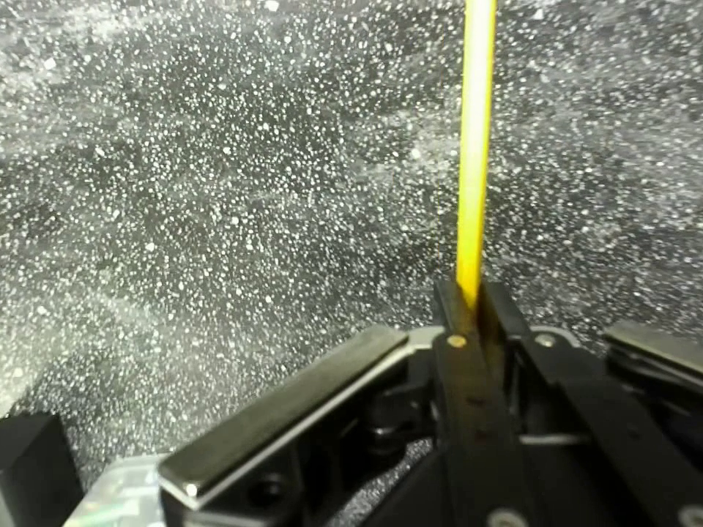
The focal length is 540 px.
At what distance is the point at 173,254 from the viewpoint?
339mm

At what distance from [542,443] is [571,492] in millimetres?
13

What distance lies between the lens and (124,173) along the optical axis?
32.1 centimetres

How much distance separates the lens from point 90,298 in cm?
35.2

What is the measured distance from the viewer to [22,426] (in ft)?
1.237

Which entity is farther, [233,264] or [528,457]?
[233,264]

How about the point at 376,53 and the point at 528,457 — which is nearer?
the point at 528,457

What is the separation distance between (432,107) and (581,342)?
0.185 meters

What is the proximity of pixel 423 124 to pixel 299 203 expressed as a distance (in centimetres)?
8.6

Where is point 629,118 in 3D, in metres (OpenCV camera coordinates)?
(0.158, -0.082, 0.297)

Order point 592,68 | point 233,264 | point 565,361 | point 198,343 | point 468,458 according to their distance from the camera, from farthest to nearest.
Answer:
1. point 198,343
2. point 233,264
3. point 592,68
4. point 565,361
5. point 468,458

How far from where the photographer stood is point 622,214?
1.044 feet

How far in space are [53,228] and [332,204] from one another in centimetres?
16.8

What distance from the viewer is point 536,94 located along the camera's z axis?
29.4cm

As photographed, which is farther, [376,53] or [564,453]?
[376,53]

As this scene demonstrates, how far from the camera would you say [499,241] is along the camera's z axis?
0.327m

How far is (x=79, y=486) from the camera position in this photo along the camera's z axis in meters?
0.410

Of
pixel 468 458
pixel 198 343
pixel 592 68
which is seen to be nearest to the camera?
pixel 468 458

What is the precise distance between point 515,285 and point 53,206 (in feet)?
0.937

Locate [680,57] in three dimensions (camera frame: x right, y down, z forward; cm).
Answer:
(18.0, -11.3, 28.5)

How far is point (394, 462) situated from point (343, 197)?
0.711 ft

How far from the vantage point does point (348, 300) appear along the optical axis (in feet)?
1.137

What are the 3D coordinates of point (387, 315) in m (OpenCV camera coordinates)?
(0.024, 0.034, 0.350)
